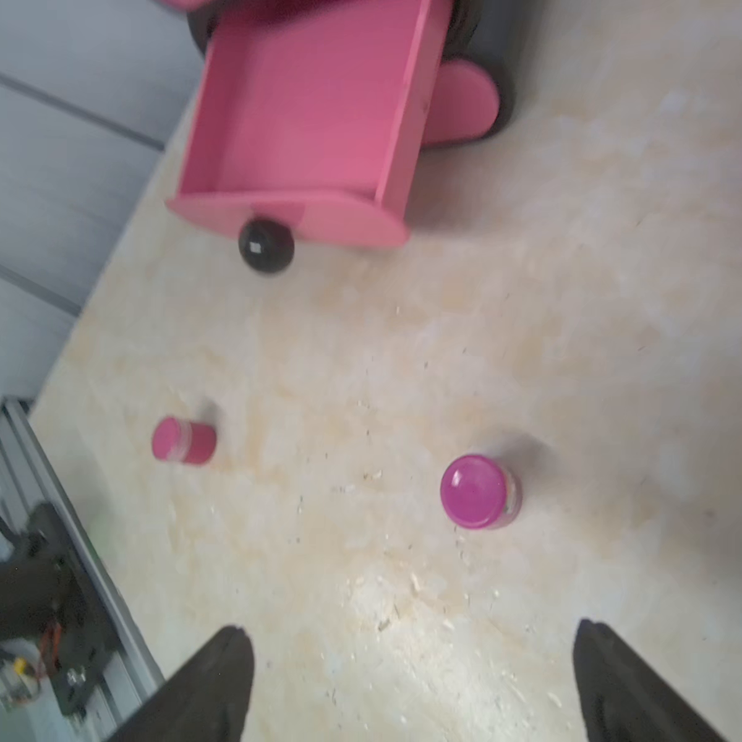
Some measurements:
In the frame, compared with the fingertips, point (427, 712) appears lower.
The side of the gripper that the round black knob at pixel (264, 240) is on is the left.
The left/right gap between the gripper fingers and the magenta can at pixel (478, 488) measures 3 centimeters right.
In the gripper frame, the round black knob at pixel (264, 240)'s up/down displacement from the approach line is 6 centimeters up.
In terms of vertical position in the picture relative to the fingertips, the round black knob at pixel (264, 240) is further up.
